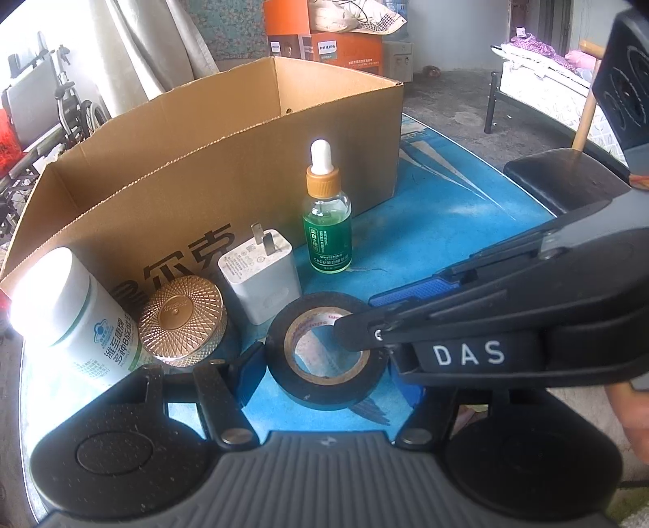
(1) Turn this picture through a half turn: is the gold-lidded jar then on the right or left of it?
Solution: right
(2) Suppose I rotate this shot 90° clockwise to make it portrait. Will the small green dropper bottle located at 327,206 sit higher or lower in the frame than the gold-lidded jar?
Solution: lower
